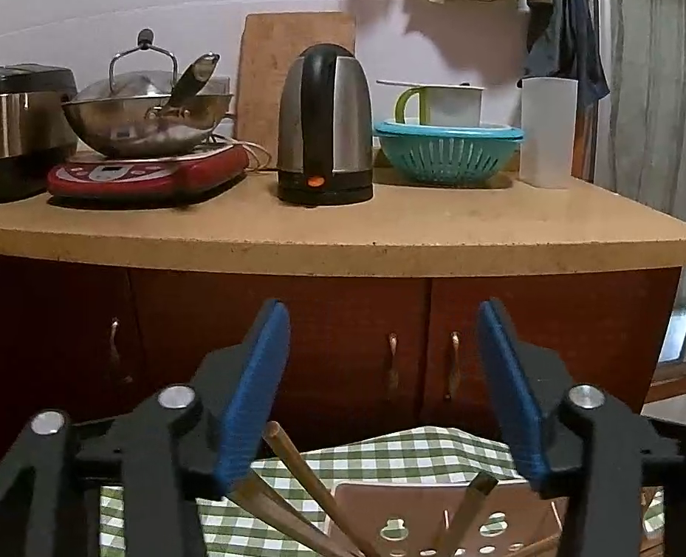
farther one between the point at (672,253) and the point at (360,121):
the point at (360,121)
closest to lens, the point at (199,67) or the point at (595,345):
the point at (199,67)
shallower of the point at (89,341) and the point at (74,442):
the point at (74,442)
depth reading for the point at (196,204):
64 cm
